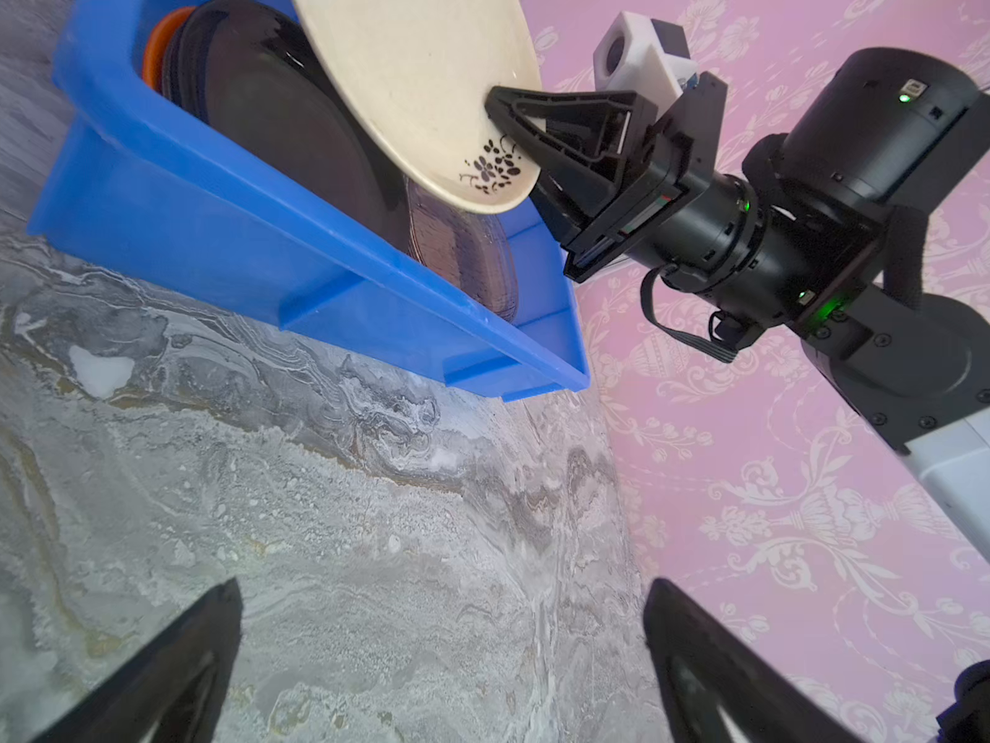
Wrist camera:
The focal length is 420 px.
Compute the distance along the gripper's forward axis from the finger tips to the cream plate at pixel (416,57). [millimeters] About 183 mm
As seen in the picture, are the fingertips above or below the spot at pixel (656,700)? Above
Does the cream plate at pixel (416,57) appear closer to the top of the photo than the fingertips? Yep
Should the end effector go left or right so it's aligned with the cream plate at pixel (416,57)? Left
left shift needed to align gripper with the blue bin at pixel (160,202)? Yep
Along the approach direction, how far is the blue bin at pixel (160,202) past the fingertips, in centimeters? About 8.2 cm
